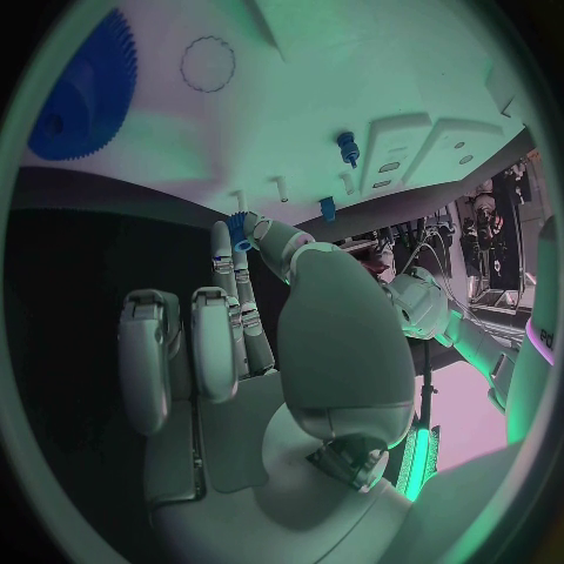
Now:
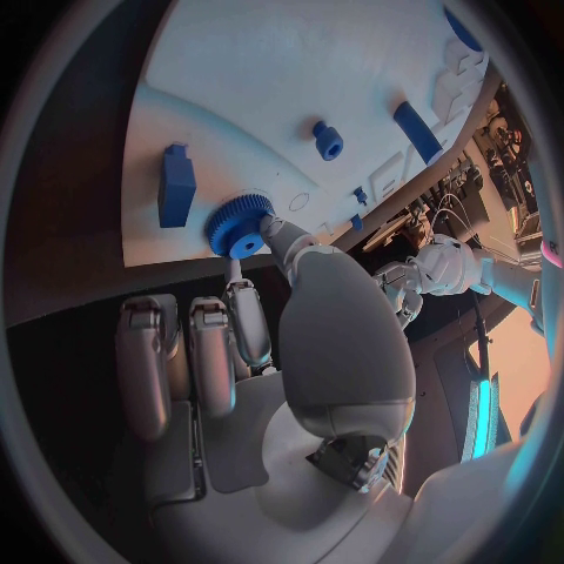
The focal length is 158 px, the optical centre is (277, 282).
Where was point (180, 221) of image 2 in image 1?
moved
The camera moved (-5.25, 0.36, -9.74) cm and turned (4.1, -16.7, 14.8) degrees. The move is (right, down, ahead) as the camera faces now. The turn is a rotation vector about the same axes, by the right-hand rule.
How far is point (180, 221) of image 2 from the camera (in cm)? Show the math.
Match in image 1: it moved, so can't triangulate
Estimated depth ~ 6.2 cm
